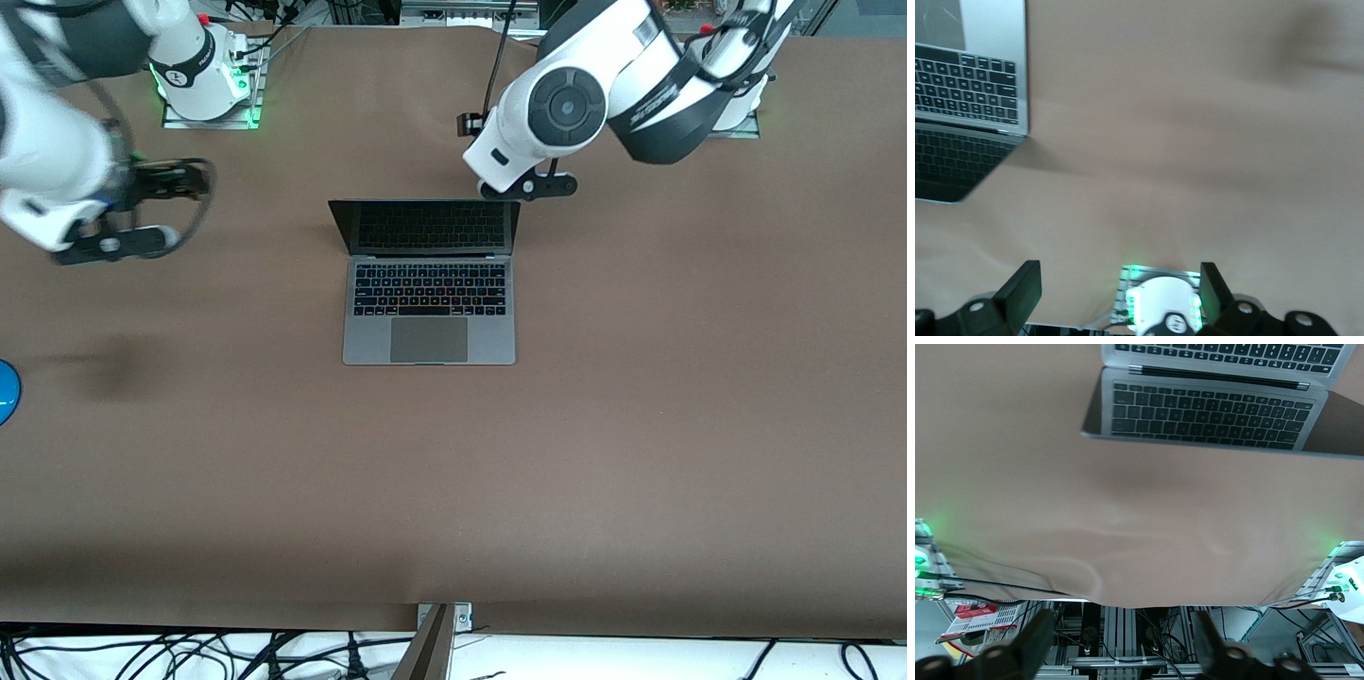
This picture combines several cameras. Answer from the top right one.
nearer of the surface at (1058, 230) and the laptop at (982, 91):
The laptop at (982, 91).
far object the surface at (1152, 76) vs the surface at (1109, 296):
The surface at (1109, 296).
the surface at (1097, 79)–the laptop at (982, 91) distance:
7.3 inches.
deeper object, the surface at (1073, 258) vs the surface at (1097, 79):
The surface at (1073, 258).
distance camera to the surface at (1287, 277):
26.1 inches.
